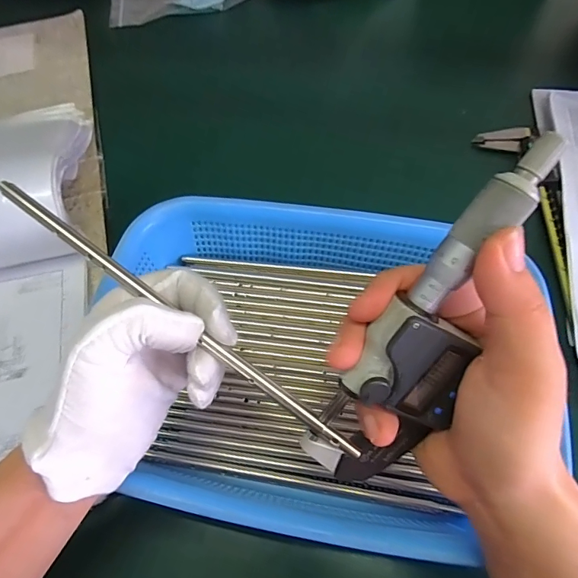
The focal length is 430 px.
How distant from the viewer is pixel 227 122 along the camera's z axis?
68.2cm

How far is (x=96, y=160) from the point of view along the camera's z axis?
0.433 metres

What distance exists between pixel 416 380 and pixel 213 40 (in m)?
0.585

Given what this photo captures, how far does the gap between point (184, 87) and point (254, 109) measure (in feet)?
0.412

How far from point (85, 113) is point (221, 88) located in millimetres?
249

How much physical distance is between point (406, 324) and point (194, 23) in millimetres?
562

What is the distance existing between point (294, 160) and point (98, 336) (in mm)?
656

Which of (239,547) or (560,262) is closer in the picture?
(239,547)

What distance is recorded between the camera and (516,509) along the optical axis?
0.167 metres

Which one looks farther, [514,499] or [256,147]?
[256,147]

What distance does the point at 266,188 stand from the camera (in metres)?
0.775

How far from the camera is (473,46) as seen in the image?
26.58 inches

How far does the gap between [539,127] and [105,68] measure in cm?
48.7

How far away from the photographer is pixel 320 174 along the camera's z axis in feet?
2.622

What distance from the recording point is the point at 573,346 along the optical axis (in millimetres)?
338

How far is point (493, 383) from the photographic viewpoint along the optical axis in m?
0.157

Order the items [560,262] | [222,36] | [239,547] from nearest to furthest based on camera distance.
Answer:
[239,547] < [560,262] < [222,36]

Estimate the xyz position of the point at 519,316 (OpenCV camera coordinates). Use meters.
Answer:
(0.076, 0.010, 0.148)

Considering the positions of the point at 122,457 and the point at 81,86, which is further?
the point at 81,86

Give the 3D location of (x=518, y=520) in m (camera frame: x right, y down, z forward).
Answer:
(0.089, 0.091, 0.169)

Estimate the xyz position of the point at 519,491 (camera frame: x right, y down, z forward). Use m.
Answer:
(0.085, 0.076, 0.163)

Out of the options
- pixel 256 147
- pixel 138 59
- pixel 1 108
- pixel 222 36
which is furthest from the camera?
pixel 256 147

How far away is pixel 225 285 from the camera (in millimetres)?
338
